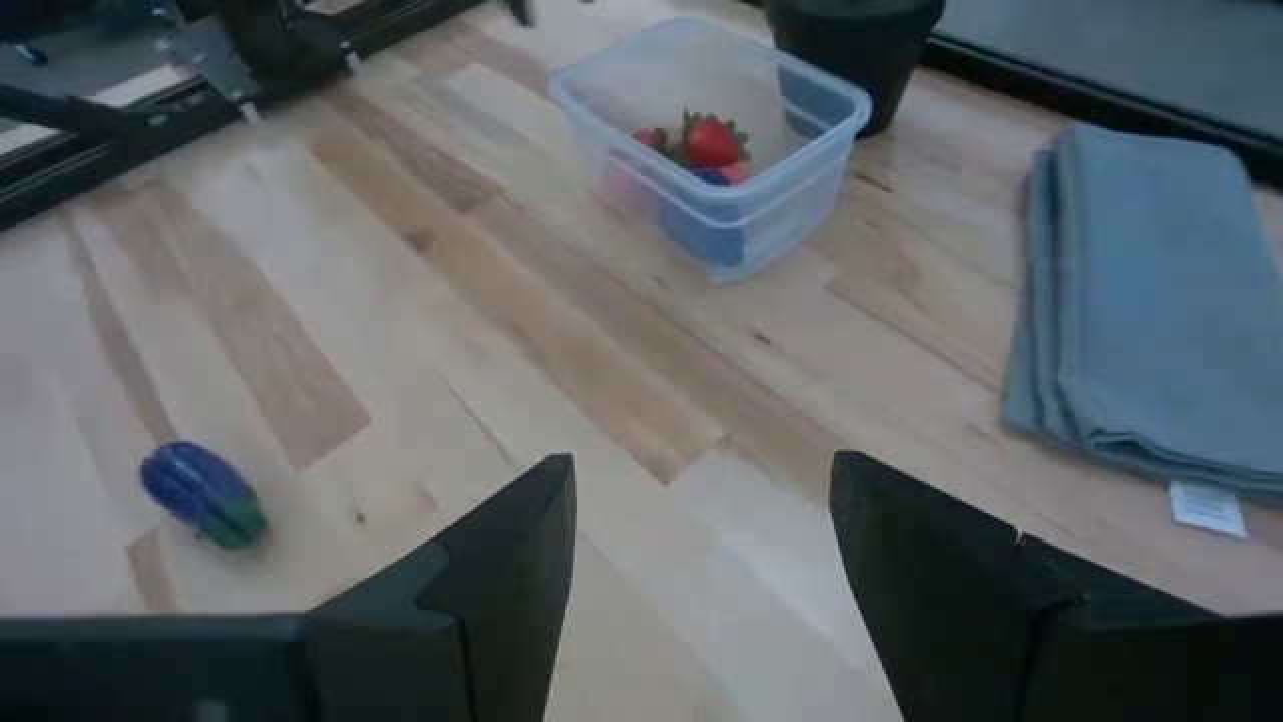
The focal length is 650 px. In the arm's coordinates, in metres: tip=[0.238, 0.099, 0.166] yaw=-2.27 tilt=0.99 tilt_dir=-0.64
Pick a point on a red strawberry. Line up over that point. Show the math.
Red strawberry: at (714, 143)
Going straight down, the gripper lands at: (710, 687)
Gap right in the picture ≈ 0.019 m
Gap up in the picture ≈ 0.308 m
Picture right, in the arm's axes = (cos(yaw), sin(yaw)) = (cos(-2.27), sin(-2.27)) = (-0.644, -0.765)
Picture up, in the arm's axes = (-sin(yaw), cos(yaw)) = (0.765, -0.644)
Move = gap right * picture right + gap up * picture up = 0.019 * (-0.644, -0.765) + 0.308 * (0.765, -0.644) = (0.223, -0.213) m
Goal = tip + move = (0.238, 0.099) + (0.223, -0.213) = (0.461, -0.114) m
Distance to move = sqrt(0.223^2 + (-0.213)^2) = 0.308 m
Already lined up (within 0.02 m)? 0.308 >= 0.02, so no
